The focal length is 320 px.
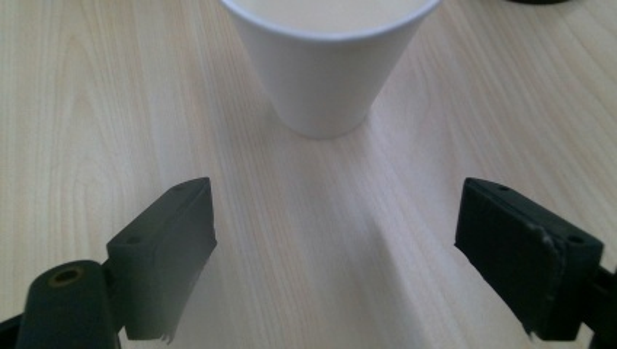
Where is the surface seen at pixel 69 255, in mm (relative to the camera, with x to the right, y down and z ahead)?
(-117, 40, 153)

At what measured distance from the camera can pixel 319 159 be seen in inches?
6.48

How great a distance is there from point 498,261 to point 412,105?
110mm

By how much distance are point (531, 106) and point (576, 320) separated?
141mm

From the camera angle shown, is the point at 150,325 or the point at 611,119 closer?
the point at 150,325

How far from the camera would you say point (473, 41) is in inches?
7.19

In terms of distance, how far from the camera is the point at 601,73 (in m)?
0.175

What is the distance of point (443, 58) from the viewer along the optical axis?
0.180 meters

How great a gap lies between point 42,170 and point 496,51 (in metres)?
0.258

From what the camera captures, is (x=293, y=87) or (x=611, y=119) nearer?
(x=293, y=87)

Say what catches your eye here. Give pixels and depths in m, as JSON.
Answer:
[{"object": "cup", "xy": [328, 61], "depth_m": 0.094}]

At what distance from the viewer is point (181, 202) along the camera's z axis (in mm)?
80

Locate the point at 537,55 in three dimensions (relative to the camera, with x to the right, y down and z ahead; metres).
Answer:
(0.131, -0.067, 0.179)

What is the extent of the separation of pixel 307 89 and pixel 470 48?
123 millimetres

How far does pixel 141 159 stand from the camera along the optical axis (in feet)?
0.546

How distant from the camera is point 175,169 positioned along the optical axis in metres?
0.165

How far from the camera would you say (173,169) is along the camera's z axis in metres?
0.165

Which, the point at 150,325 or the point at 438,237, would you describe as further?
the point at 438,237
